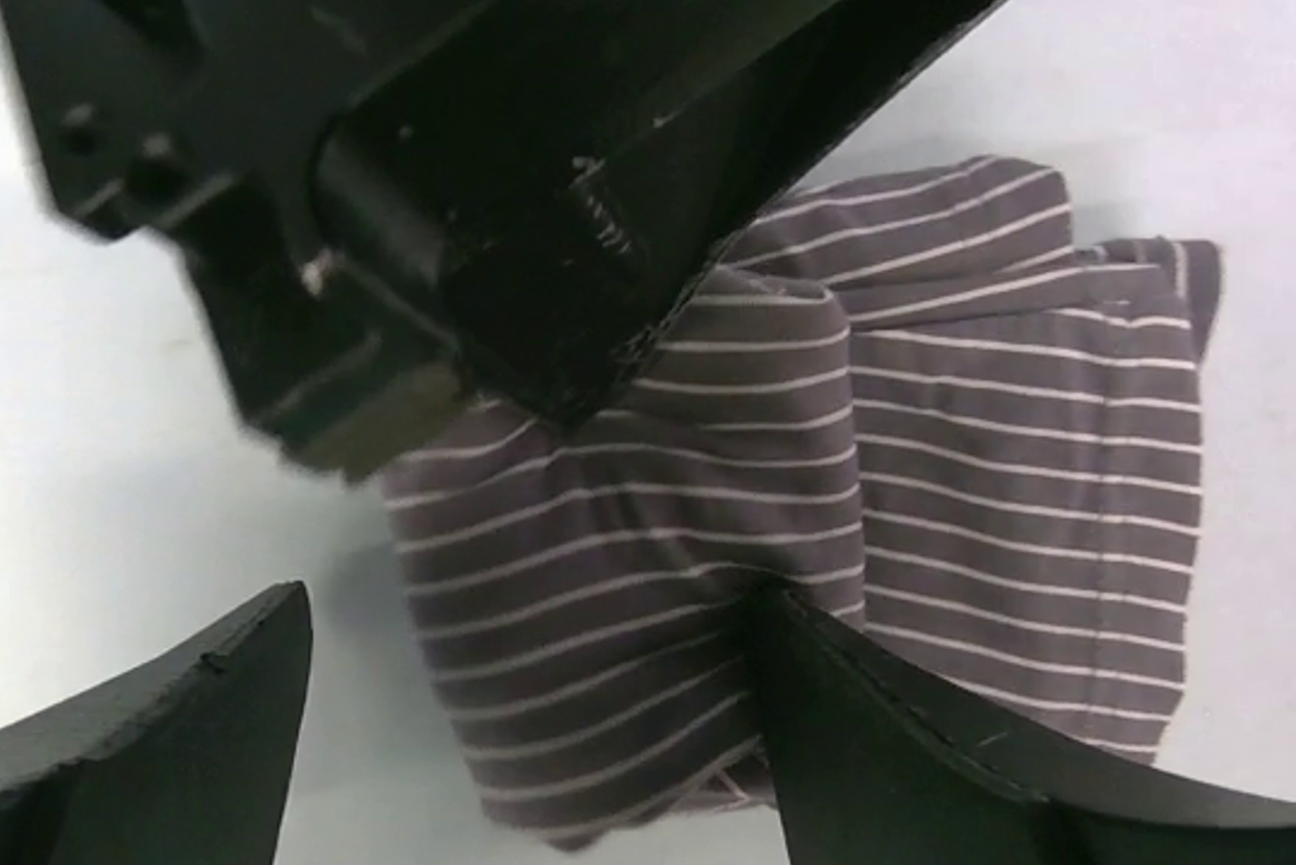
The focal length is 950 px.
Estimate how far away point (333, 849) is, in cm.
17.4
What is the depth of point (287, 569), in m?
0.170
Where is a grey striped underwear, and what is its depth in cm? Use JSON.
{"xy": [919, 410], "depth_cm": 16.8}
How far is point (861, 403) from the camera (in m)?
0.166
